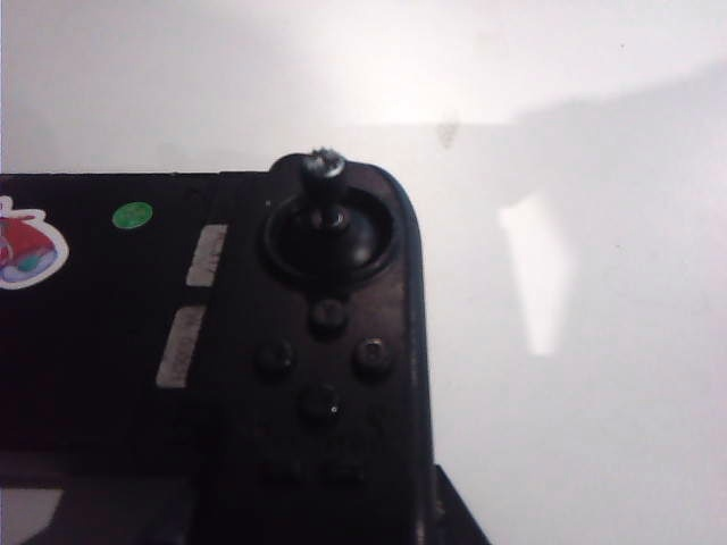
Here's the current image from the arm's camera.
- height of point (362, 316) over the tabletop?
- 4.8 centimetres.
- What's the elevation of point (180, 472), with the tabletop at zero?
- 3.6 centimetres.
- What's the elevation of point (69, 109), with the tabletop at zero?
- 0.0 centimetres.
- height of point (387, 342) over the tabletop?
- 4.8 centimetres.
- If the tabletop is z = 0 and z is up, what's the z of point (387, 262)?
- 4.7 centimetres.
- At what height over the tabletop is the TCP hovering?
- 3.1 centimetres.
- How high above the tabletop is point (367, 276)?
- 4.7 centimetres.
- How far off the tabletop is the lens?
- 13.2 centimetres.
